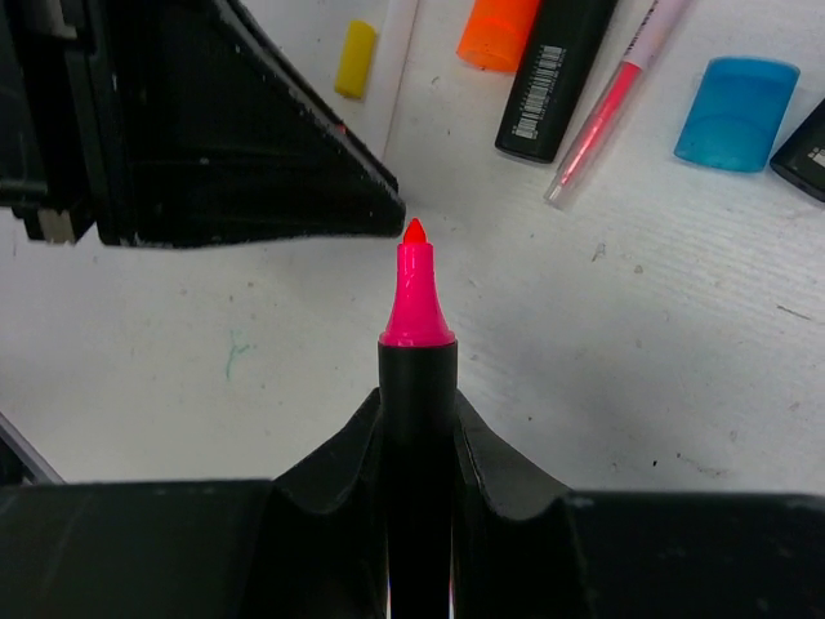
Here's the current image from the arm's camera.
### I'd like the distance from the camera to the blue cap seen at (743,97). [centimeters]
15

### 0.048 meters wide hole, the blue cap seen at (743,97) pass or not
yes

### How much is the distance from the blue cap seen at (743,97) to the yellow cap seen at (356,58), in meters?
0.15

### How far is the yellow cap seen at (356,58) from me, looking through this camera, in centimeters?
22

